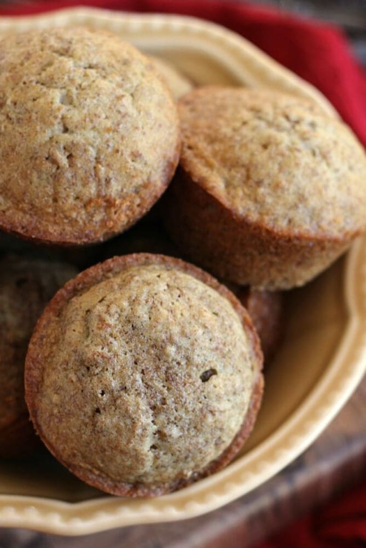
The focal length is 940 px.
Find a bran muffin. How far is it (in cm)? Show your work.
Pixel: (144, 375)
Endpoints: (114, 492), (173, 258)
Size in the image = √((173 − 114)² + (492 − 258)²) = 241 px
Actual size ≈ 7.0 cm
Distance from the camera = focal length × actual size / size in the image = 940 × 7.0 / 241 = 27.3 cm
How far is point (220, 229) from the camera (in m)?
0.305
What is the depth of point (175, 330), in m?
0.269
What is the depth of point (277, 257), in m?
0.310
